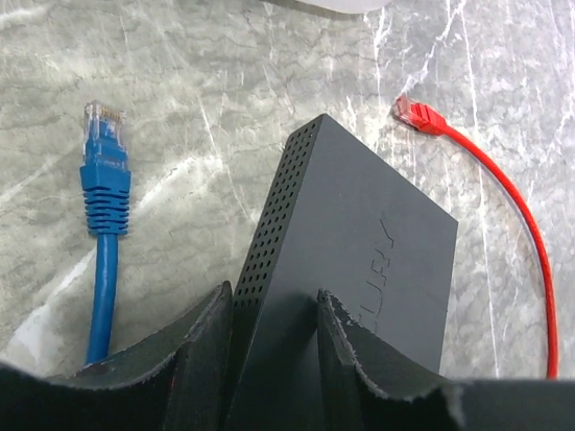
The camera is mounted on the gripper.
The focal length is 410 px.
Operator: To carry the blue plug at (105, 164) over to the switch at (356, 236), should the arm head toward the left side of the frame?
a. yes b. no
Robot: b
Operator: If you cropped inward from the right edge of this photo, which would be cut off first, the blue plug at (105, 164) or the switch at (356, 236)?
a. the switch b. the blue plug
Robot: a
